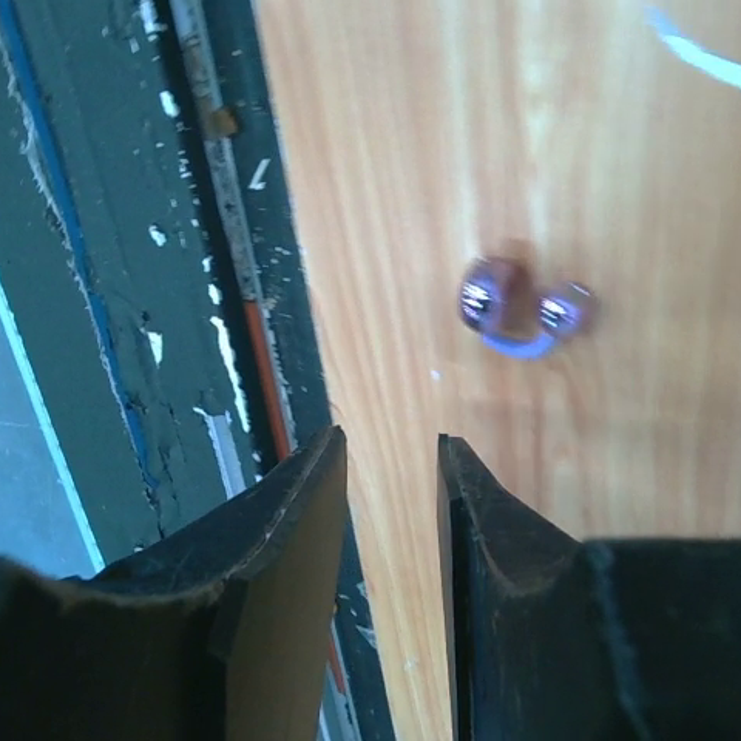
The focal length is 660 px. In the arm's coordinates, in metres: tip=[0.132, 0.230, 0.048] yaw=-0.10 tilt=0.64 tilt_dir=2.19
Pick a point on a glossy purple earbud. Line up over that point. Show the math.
Glossy purple earbud: at (500, 297)
Where the gripper would land: (461, 378)
Error right in the picture ≈ 0.012 m
Error up in the picture ≈ 0.026 m
Picture right, in the arm's axes = (cos(yaw), sin(yaw)) = (cos(-0.10), sin(-0.10)) = (0.995, -0.100)
Picture up, in the arm's axes = (-sin(yaw), cos(yaw)) = (0.100, 0.995)
Move = error right * picture right + error up * picture up = 0.012 * (0.995, -0.100) + 0.026 * (0.100, 0.995) = (0.015, 0.025) m
Target = tip + move = (0.132, 0.230) + (0.015, 0.025) = (0.147, 0.255) m
Length of the move = sqrt(0.015^2 + 0.025^2) = 0.029 m
Lined up to begin with (within 0.02 m)? 0.029 >= 0.02, so no
